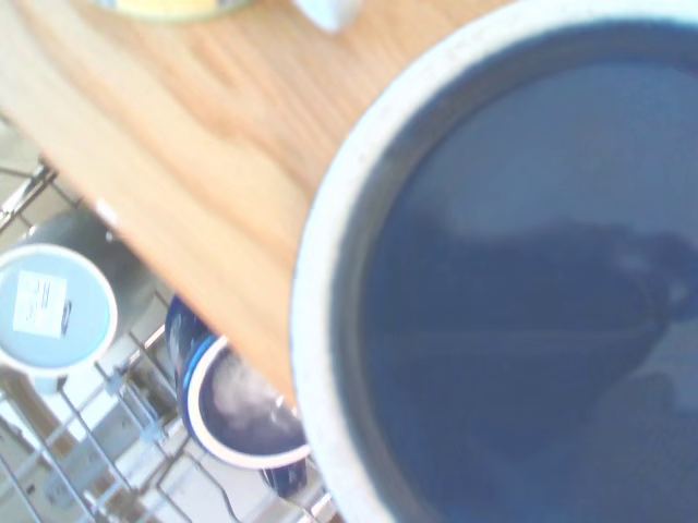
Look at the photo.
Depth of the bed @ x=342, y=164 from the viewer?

This image doesn't seem to have a bed in it.

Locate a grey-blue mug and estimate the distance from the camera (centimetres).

x=55, y=311, 37.4 centimeters

